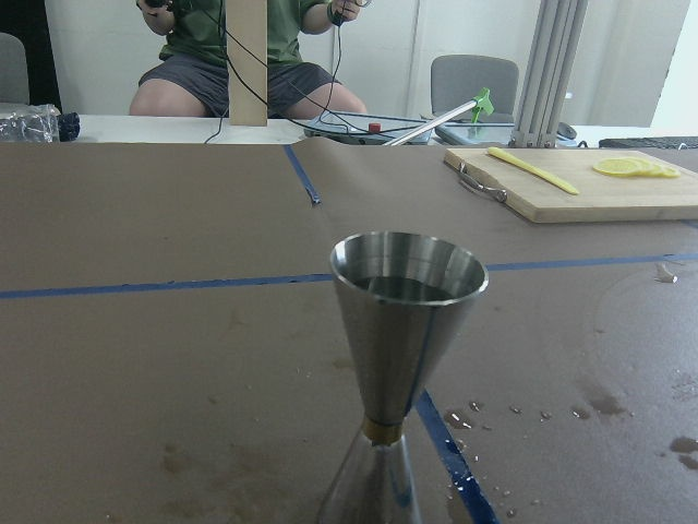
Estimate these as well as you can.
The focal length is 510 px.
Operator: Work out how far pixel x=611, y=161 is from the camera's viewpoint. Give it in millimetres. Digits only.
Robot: 681
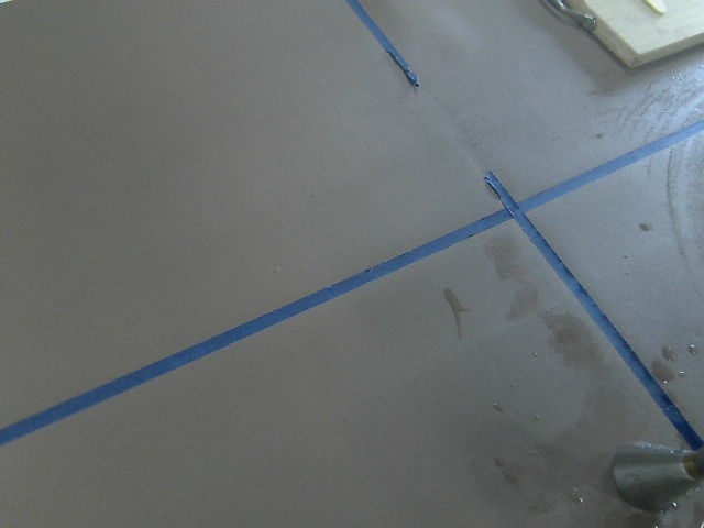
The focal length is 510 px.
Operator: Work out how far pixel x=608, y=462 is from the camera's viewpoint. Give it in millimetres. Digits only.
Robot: 328
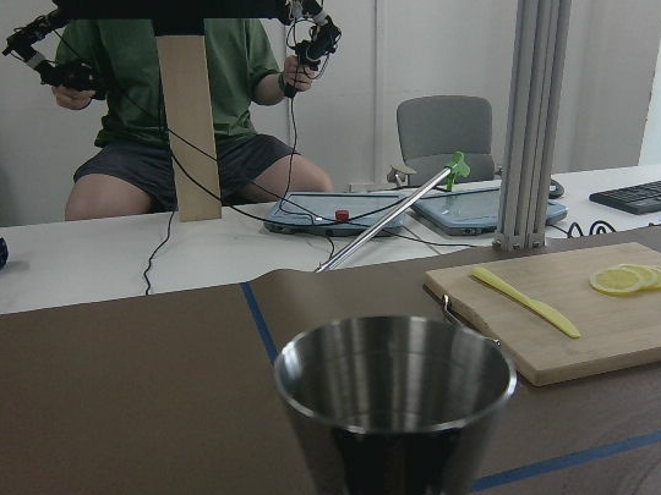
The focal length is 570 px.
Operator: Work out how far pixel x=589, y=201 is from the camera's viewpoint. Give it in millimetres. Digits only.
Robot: 1398
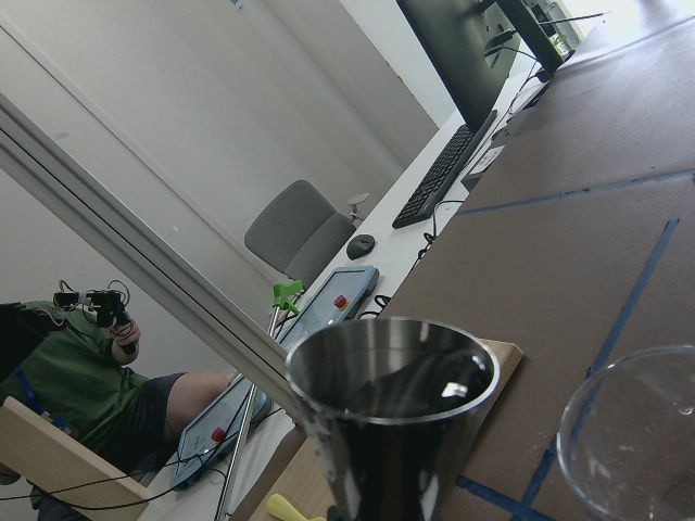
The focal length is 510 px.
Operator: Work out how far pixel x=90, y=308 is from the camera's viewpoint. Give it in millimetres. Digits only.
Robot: 1217
